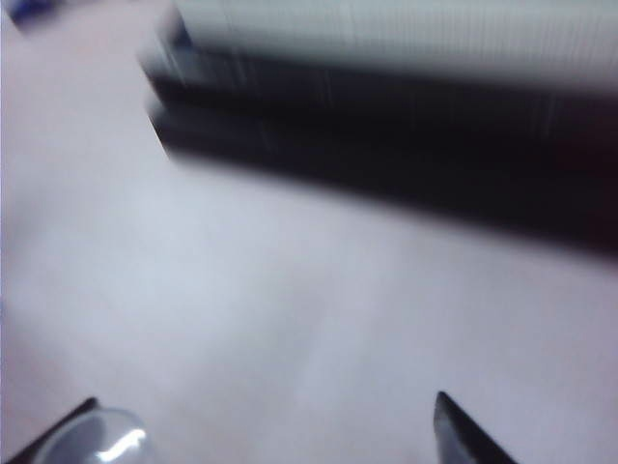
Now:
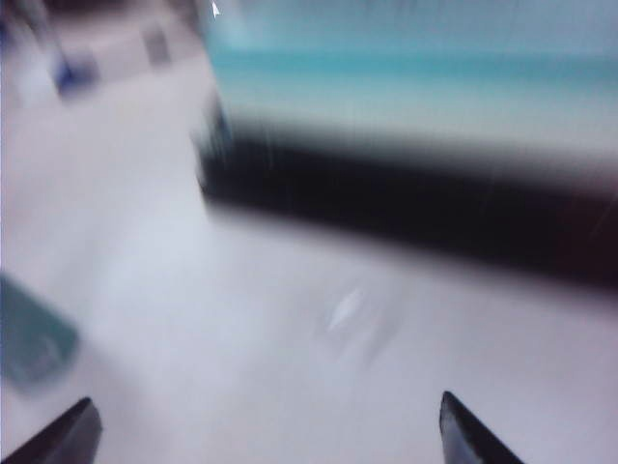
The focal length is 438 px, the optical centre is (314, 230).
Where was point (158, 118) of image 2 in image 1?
[123, 49]
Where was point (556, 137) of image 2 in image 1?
out of view
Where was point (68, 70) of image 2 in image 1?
[29, 1]
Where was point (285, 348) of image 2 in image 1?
[249, 329]
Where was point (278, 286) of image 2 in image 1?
[247, 248]
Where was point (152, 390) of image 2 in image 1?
[72, 377]
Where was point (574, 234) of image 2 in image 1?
out of view
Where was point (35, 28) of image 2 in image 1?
out of view
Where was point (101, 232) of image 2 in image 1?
[39, 179]
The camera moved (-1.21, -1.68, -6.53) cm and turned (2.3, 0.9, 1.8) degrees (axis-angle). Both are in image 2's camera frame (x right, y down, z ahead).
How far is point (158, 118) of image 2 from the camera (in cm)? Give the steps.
In image 1: (123, 49)
Lens distortion: small
Without the rotation = (123, 49) rotated by (-2.3, -0.9, -1.8) degrees = (112, 74)
Shift in x = 112 − 158 = -46 px
Pixels from centre = 112 − 314 = -202 px
Depth = (focal length × move right − pixels from centre × move ahead) ÷ shift = (438 × (-1.21) − (-202) × (-6.53)) ÷ (-46) = (-529.98 − 1319.06) ÷ (-46) = -1849.04 ÷ (-46) = 40.2 cm
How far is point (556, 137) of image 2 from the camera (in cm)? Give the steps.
In image 1: out of view, so can't triangulate
Estimated depth ≈ 20.0 cm
